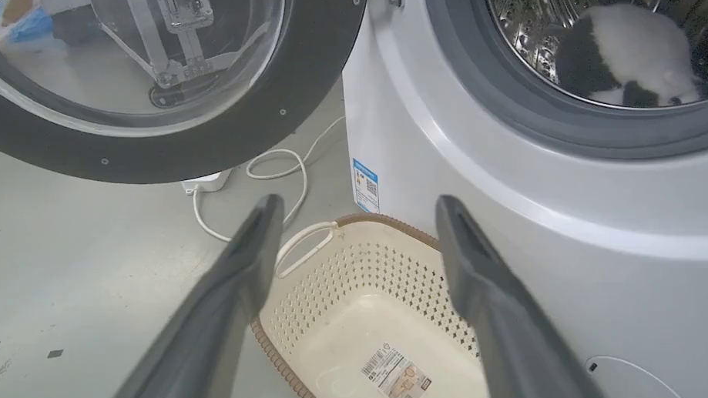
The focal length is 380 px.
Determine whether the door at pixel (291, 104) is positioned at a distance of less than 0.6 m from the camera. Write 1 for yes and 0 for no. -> 1
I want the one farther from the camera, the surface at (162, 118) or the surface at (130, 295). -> The surface at (130, 295)
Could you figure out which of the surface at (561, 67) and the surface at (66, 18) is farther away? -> The surface at (561, 67)
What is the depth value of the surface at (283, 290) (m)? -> 0.491 m
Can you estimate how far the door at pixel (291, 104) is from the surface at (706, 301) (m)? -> 0.432 m
